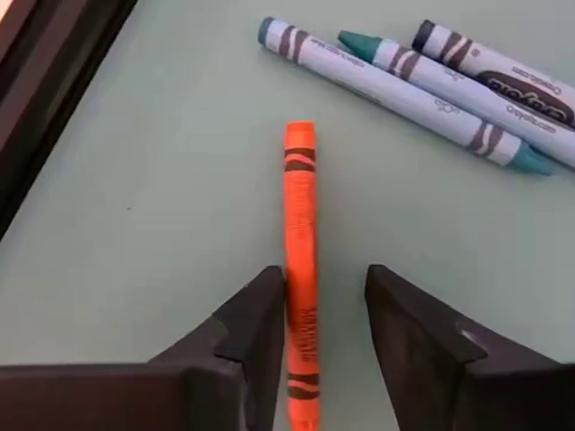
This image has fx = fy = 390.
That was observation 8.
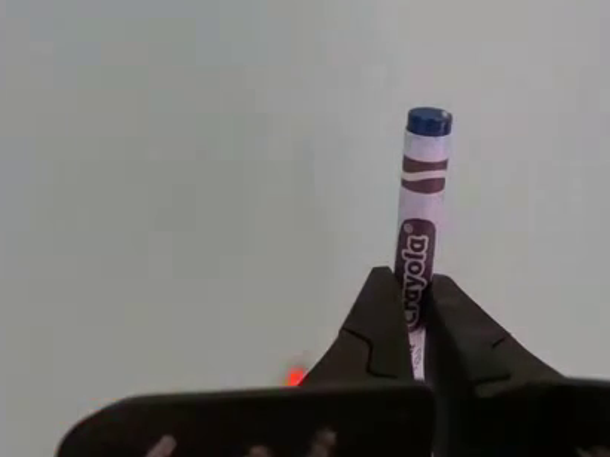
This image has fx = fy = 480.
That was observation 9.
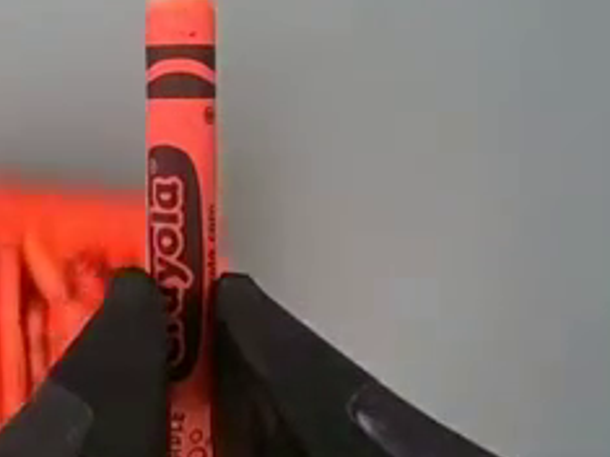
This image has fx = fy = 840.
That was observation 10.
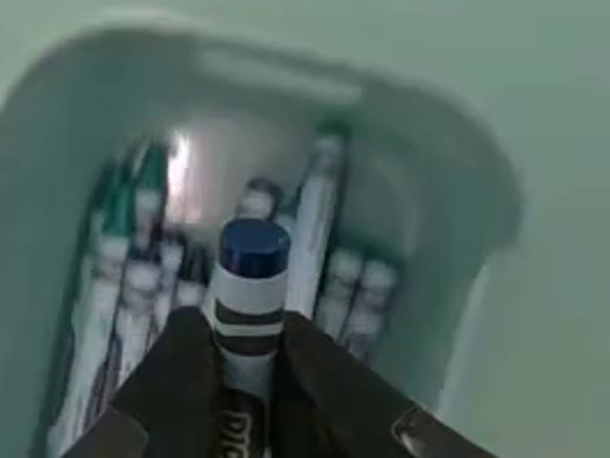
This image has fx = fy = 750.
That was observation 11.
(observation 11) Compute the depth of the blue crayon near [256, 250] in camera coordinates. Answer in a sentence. It's about 3.6 inches away.
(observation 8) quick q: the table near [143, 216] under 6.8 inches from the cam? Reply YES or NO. YES
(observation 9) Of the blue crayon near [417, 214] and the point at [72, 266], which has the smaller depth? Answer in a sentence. The blue crayon near [417, 214] is closer to the camera.
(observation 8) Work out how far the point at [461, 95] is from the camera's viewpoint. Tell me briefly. Approximately 4.1 inches.
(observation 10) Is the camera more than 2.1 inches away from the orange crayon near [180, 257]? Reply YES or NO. YES
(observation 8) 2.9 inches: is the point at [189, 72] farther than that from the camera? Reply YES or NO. YES
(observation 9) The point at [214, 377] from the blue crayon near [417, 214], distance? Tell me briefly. roughly 5.3 inches
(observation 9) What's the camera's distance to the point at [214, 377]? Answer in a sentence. The point at [214, 377] sits about 7.7 inches away.
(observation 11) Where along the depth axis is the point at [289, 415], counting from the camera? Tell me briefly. Close to 3.3 inches.
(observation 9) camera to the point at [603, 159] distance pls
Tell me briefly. Roughly 7.0 inches from the viewpoint.
